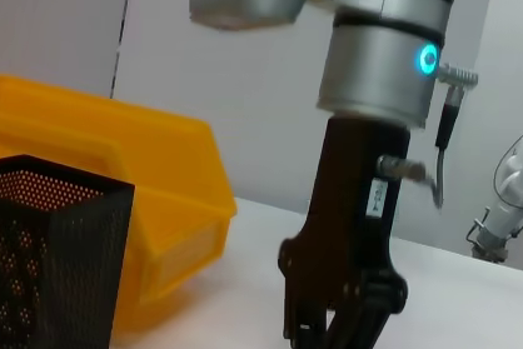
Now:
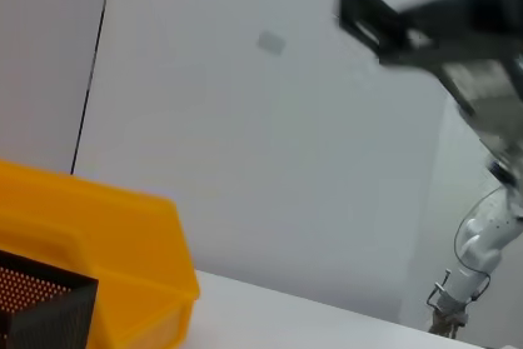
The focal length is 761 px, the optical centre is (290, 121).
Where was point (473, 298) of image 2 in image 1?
[513, 234]
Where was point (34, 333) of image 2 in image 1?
[73, 230]
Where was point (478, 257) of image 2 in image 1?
[518, 193]
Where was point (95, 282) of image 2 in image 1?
[132, 186]
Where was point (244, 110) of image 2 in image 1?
[279, 38]
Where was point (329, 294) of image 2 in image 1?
hidden
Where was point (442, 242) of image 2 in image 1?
[481, 181]
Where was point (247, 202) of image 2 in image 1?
[283, 130]
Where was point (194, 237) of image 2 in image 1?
[231, 165]
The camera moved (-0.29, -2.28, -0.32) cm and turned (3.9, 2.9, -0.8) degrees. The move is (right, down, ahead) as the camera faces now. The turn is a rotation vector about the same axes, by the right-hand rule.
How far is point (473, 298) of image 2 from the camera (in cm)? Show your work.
In image 1: (513, 234)
Lens distortion: small
Corrected for the turn = (513, 234) rotated by (-3.9, -2.9, 0.8) degrees = (472, 289)
Disparity in y = 289 - 298 = -9 px, too small to triangulate
Depth ≈ 196.2 cm
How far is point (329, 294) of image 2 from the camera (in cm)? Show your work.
In image 1: hidden, so can't triangulate
Depth ≈ 84.3 cm
